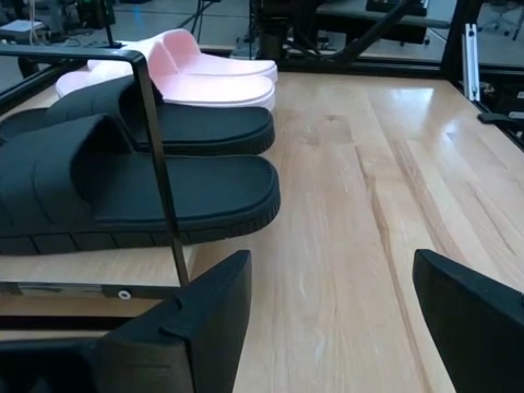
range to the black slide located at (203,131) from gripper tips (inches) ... 9.6
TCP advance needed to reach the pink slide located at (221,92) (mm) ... 321
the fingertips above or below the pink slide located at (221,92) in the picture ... below
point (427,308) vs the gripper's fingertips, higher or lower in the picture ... lower
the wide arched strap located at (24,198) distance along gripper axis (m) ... 0.098
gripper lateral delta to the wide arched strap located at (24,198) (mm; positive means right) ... -174
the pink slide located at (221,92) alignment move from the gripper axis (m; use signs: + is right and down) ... (-0.101, -0.034)
